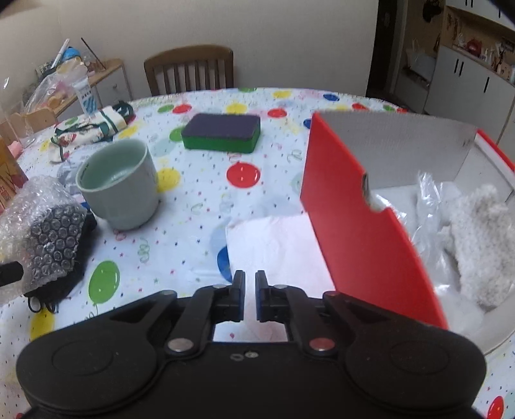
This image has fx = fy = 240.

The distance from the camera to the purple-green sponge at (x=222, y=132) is thirty centimetres.
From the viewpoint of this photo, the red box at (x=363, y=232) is thirteen centimetres away.
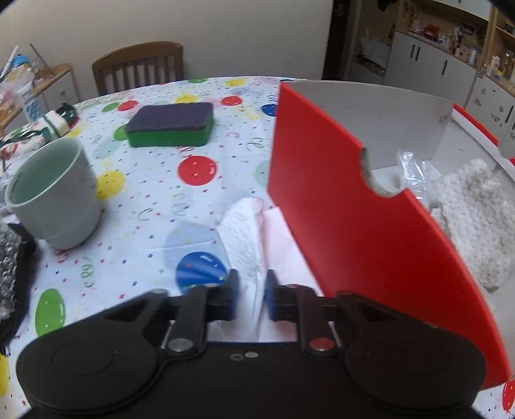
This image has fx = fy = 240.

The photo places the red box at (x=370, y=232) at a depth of ten centimetres.
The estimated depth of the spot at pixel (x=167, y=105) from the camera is twenty-eight centimetres.
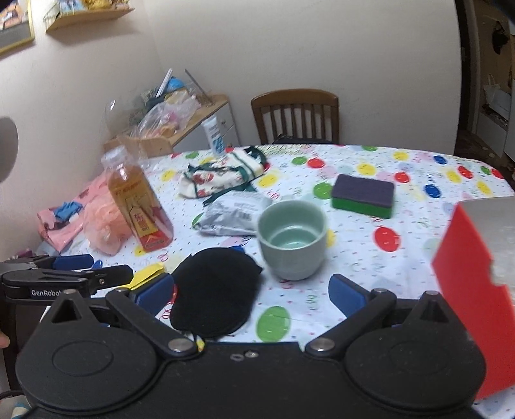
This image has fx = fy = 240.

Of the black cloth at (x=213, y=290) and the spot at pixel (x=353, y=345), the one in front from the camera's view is the spot at pixel (x=353, y=345).
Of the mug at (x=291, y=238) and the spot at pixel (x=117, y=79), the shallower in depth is the mug at (x=291, y=238).
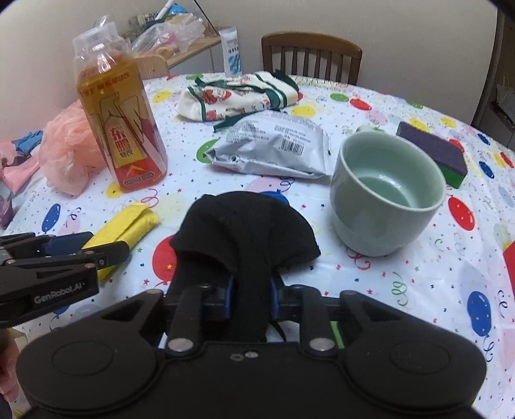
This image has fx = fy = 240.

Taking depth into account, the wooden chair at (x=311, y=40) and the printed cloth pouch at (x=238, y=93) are seventy-seven centimetres apart.
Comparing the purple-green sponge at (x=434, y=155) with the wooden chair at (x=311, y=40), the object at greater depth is the wooden chair.
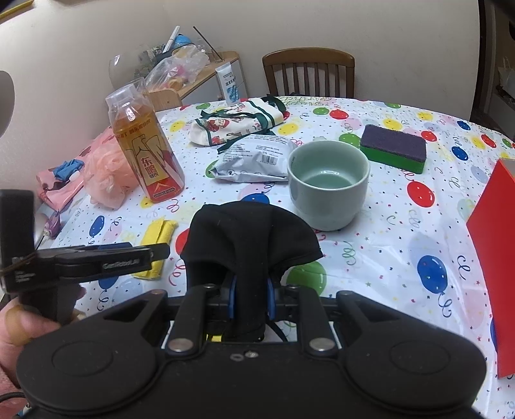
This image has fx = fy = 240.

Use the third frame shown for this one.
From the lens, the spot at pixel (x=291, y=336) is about twenty-four centimetres away.
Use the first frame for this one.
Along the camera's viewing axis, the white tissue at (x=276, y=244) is twenty-two centimetres out.
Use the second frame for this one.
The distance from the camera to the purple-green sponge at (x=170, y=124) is twenty-five centimetres.
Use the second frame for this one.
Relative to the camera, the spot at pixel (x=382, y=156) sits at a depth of twenty-four centimetres.
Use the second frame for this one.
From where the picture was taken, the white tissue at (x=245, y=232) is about sixteen centimetres away.
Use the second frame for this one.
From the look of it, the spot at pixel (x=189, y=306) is eight centimetres from the camera.
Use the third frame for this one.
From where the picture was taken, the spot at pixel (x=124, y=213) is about thirty-four centimetres away.
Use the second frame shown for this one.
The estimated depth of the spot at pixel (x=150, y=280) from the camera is sixteen centimetres.
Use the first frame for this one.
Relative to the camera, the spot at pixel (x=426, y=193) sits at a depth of twenty-two centimetres.
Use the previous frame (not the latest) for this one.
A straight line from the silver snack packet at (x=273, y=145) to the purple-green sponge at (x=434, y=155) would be twenty centimetres long.
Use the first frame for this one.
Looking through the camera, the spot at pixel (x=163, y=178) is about twenty-nine centimetres away.
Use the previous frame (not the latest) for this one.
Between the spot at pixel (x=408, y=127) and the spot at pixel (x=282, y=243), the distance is twenty-six centimetres.
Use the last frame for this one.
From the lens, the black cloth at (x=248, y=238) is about fourteen centimetres away.
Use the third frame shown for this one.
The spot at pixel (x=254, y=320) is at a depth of twenty-six centimetres.
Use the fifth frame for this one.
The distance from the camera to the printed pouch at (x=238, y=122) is forty-two centimetres.
